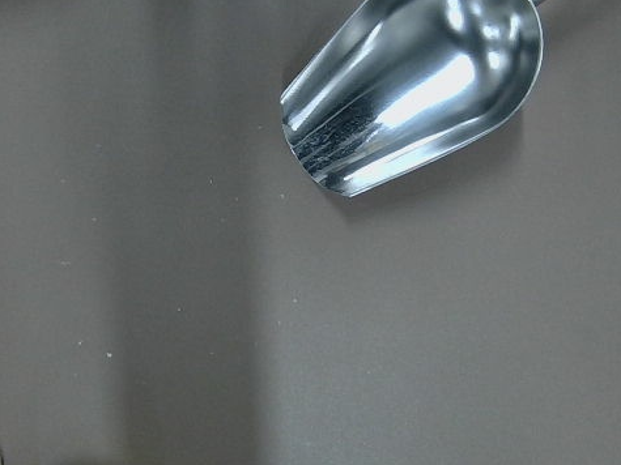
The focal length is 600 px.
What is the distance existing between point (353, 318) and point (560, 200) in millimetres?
140

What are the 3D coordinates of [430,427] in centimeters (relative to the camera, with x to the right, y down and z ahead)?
(7.2, 11.7, 36.7)

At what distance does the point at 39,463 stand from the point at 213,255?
0.558 ft

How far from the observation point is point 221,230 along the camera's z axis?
14.43 inches

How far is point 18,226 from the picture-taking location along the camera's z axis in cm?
37.3

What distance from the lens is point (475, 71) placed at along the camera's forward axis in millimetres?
330

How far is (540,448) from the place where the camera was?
1.195 feet

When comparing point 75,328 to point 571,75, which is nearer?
point 571,75

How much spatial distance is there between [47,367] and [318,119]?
22.6cm

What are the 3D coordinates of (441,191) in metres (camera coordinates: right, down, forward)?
(0.078, -0.025, 0.359)

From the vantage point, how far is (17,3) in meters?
0.365

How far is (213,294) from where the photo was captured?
14.53 inches

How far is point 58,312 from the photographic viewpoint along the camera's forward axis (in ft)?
1.228

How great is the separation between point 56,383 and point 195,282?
10.7 centimetres

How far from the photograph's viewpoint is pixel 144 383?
374 mm

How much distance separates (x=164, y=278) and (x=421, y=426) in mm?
179

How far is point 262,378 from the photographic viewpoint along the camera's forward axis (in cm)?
37.0

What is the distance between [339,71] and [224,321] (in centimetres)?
16.4

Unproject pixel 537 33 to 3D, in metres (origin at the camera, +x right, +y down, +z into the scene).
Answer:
(0.115, -0.101, 0.303)
